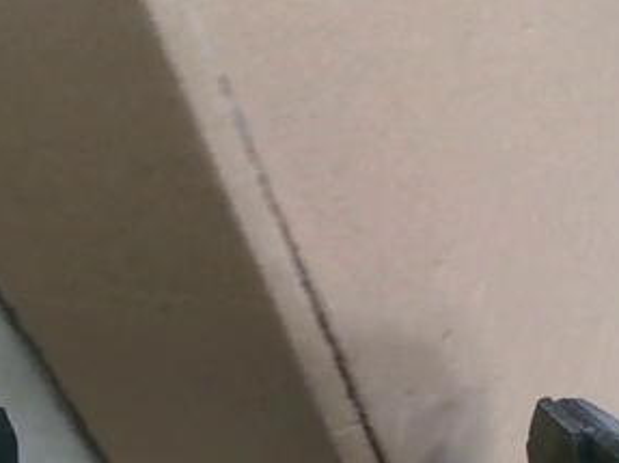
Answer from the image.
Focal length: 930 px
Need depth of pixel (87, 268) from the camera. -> 141 mm
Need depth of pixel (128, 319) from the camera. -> 142 mm
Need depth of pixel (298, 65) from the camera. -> 125 mm
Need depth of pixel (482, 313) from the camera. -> 166 mm
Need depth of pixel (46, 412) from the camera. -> 170 mm
